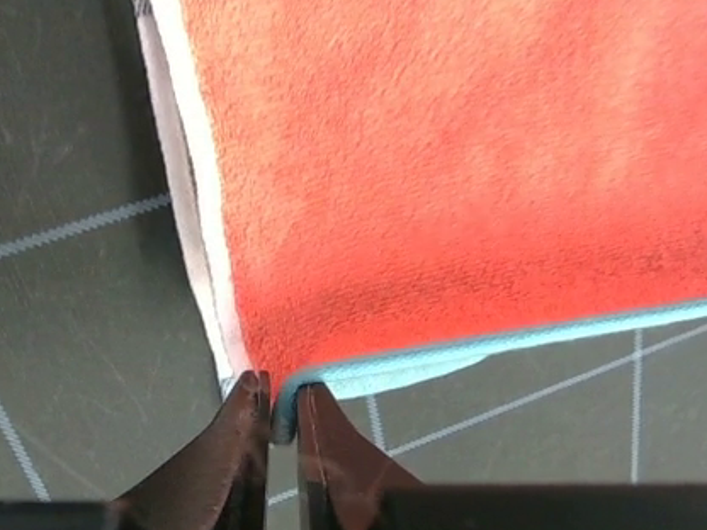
How far away does the point at (x=26, y=432) sit from the point where this was shot, in inches?
7.0 inches.
Depth of the point at (x=82, y=140) from the viewer, in inches?
6.2 inches.
Assess if the point at (x=310, y=16) is at a larger distance from the camera than the point at (x=89, y=461). (Y/N)
N.
how far away is the point at (x=503, y=80) from the camera in this shot
Use inches.
7.1 inches.
